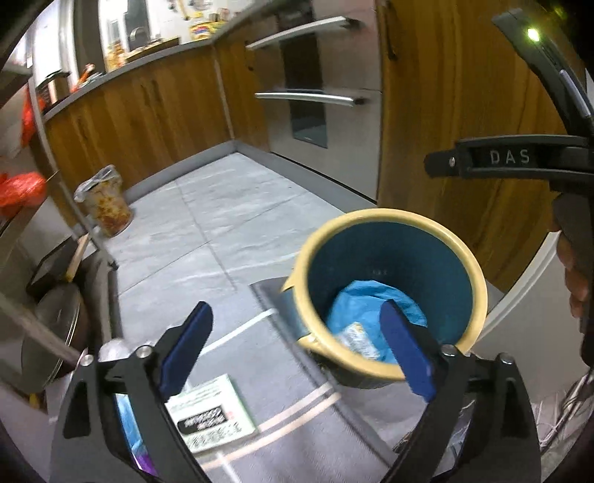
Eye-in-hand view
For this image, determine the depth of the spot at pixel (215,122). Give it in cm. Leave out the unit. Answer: 117.6
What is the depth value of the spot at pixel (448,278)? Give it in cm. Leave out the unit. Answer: 29.5
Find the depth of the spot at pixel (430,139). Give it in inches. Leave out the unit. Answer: 14.7
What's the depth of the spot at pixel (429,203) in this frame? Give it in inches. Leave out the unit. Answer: 18.0
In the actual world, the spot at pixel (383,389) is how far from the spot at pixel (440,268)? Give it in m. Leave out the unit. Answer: 0.257
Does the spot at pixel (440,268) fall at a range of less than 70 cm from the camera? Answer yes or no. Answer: yes
